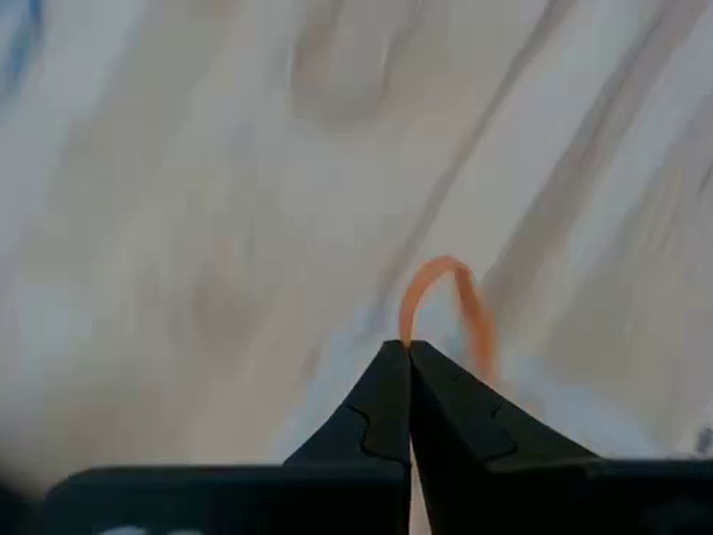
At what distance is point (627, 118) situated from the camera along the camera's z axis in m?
0.250

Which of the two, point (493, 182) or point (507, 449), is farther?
point (493, 182)

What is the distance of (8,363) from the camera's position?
0.280 metres

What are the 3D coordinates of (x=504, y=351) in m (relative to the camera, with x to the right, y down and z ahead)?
(0.081, 0.046, 0.263)

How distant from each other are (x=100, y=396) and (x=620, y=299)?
298mm

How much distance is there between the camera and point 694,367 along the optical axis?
0.843 feet

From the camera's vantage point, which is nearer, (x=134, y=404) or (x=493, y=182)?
(x=493, y=182)

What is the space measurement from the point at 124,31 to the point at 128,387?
0.651 ft

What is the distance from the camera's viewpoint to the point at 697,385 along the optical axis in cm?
25.8

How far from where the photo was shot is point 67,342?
0.909 ft

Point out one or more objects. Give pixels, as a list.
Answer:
- orange rubber band (443, 299)

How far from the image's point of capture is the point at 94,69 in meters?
0.264

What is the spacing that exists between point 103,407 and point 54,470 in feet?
0.168

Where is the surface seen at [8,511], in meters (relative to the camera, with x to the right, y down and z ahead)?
(-0.196, 0.138, 0.267)

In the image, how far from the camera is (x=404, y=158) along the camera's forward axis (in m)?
0.258

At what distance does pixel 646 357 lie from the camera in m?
0.258

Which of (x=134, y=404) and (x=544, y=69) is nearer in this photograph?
(x=544, y=69)

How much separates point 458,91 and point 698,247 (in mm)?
152
